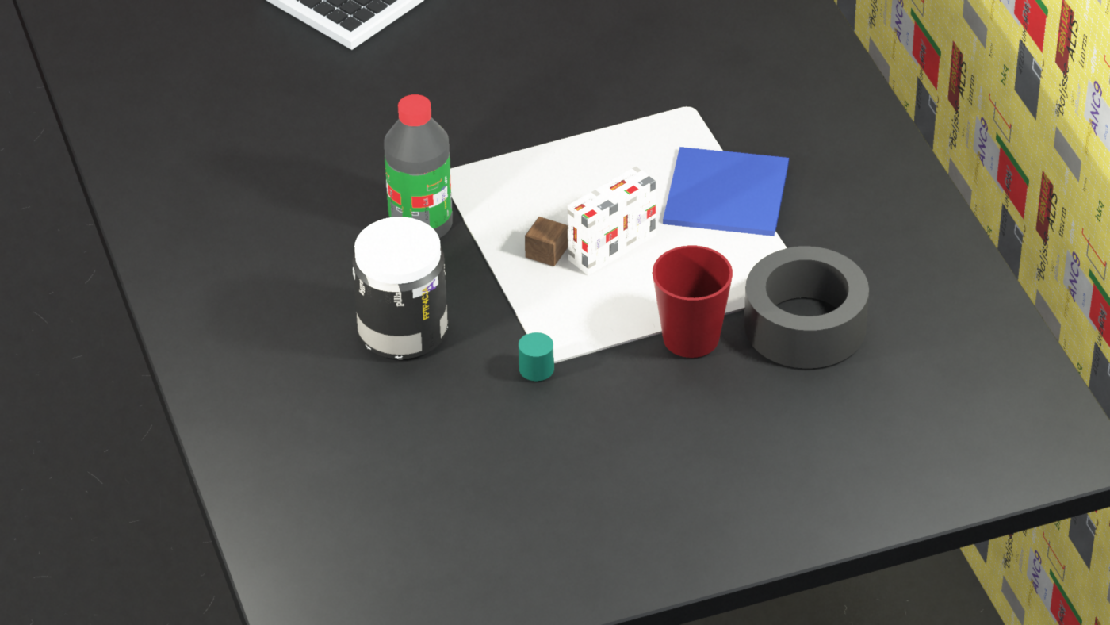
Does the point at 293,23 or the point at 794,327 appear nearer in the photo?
the point at 794,327

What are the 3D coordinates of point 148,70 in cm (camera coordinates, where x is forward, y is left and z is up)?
(336.5, 41.0, 24.4)

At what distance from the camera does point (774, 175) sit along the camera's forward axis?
3.221m

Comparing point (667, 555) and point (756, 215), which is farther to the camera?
point (756, 215)

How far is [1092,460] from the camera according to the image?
295.4cm

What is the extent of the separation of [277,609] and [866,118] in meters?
0.838

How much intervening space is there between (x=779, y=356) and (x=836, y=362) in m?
0.053

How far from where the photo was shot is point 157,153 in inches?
128.85

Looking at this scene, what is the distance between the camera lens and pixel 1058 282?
3.519 m

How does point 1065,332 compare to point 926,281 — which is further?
point 1065,332

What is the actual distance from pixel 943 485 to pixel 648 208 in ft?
1.348

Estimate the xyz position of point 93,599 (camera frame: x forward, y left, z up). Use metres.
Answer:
(3.981, 0.550, -0.342)

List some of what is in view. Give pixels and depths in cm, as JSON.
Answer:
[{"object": "jar", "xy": [399, 288], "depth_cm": 299.3}, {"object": "tile", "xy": [726, 191], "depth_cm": 320.6}]

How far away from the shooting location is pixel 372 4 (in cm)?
341.1

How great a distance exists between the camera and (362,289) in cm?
301.0

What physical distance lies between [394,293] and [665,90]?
469mm

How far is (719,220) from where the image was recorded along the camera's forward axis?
317.6 centimetres

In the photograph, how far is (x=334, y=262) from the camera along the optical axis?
315.4 cm
